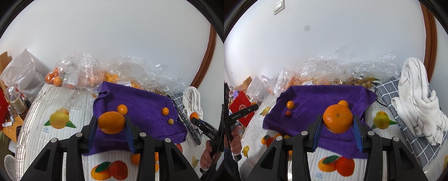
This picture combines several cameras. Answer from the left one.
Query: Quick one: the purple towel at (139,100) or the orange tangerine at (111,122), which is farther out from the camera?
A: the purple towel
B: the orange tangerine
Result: A: the purple towel
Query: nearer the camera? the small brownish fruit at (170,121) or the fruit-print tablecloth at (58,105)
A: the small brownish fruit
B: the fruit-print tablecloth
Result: B: the fruit-print tablecloth
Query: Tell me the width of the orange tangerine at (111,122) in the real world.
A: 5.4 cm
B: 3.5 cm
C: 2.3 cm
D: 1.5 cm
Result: B: 3.5 cm
